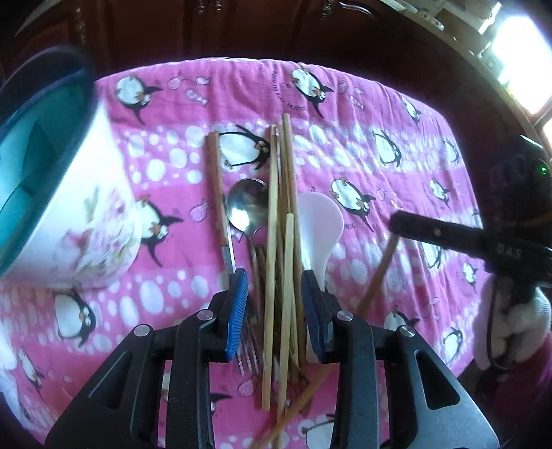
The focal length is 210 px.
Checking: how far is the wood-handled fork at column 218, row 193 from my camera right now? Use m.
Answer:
0.166 m
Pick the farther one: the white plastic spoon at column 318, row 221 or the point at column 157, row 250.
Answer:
the white plastic spoon at column 318, row 221
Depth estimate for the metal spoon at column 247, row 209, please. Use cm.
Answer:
16.7 cm
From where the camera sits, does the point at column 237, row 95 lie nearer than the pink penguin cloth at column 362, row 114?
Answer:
yes
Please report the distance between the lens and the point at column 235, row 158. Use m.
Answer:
0.191 m
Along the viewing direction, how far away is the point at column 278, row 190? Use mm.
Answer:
178 mm
